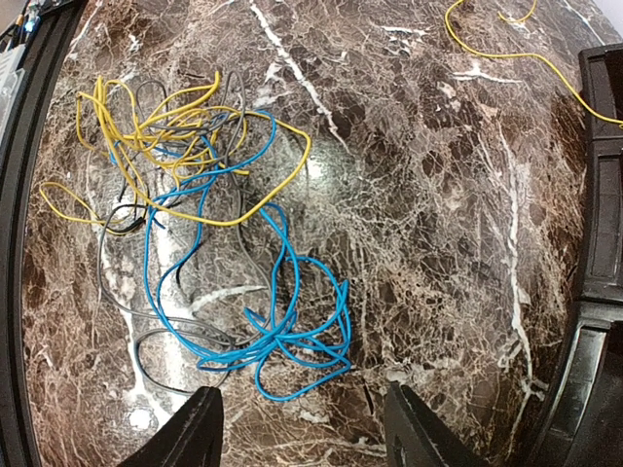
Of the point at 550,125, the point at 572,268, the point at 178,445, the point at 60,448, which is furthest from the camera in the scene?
the point at 550,125

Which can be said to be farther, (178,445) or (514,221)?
(514,221)

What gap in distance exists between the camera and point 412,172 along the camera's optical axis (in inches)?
7.81

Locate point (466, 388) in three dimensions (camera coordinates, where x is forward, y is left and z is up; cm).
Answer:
(16.2, -9.4, -8.9)

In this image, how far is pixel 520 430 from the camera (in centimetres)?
15.2

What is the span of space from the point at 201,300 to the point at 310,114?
13.5 cm

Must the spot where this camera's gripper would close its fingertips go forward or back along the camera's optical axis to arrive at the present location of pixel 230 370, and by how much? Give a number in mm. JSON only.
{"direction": "forward", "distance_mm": 70}

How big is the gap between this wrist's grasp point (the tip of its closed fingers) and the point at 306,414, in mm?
80

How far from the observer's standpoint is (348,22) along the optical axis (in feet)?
0.780

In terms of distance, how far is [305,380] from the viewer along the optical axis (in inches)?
6.53

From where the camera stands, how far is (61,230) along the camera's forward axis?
19.0 centimetres

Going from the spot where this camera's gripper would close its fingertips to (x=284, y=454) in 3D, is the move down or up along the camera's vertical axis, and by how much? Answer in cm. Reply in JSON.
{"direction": "down", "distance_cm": 6.8}

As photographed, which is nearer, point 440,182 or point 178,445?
point 178,445

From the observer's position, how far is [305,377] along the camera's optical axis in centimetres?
16.6

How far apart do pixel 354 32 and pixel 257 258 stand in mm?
195

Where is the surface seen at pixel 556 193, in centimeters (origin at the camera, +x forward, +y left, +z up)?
(19.5, -18.6, 3.0)

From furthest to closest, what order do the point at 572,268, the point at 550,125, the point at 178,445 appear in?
the point at 550,125 > the point at 572,268 > the point at 178,445

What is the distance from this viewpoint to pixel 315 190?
0.196 m

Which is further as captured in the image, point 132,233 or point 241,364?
point 132,233

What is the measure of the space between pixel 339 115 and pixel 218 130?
8.0 centimetres

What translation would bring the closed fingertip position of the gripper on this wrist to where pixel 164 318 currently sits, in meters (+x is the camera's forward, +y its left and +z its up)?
(0.057, 0.068, 0.011)

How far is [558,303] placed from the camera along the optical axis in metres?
0.173

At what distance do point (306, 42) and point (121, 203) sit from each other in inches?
7.12

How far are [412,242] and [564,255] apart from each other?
4.65 inches

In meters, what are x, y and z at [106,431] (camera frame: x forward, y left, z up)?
(0.155, 0.120, -0.120)

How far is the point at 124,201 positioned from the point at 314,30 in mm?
195

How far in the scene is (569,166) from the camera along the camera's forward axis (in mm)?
201
